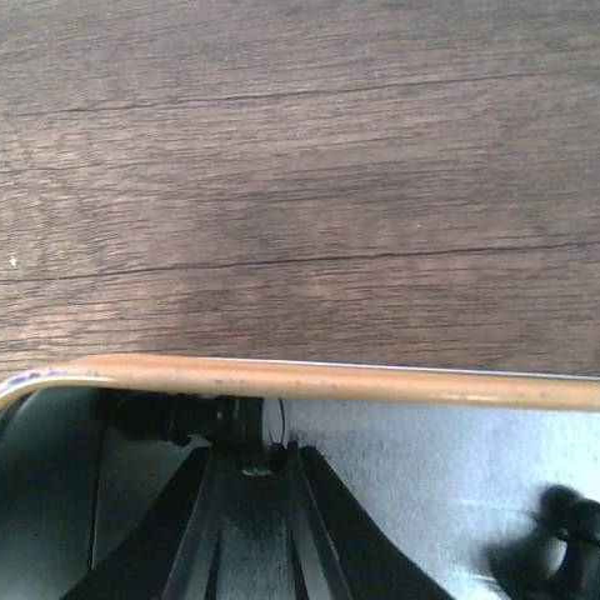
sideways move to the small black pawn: Right by 6.0 cm
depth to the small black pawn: 8.7 cm
